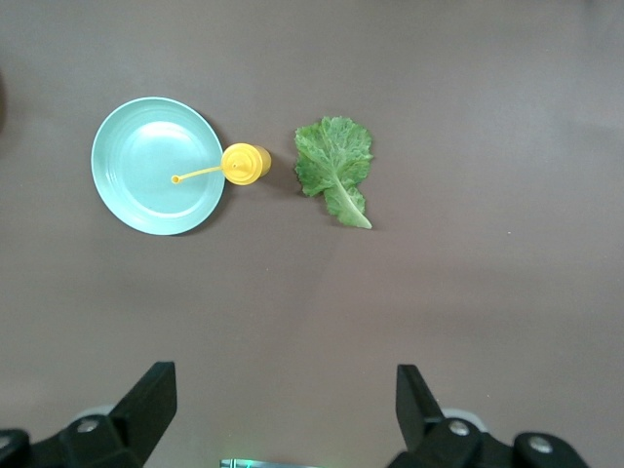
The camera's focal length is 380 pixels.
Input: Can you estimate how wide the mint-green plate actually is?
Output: About 18 cm.
